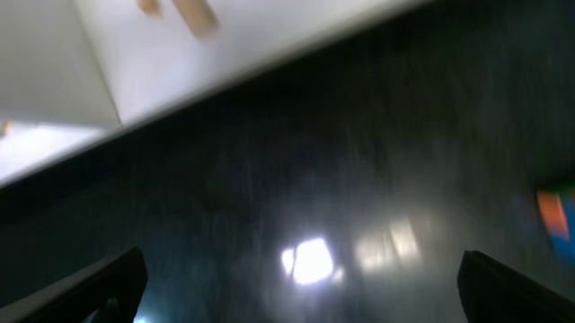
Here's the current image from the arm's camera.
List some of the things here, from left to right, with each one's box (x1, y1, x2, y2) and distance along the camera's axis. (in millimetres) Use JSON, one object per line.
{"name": "white shelf", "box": [76, 0, 425, 125], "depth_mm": 206}
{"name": "orange and blue box", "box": [537, 186, 575, 258], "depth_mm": 244}

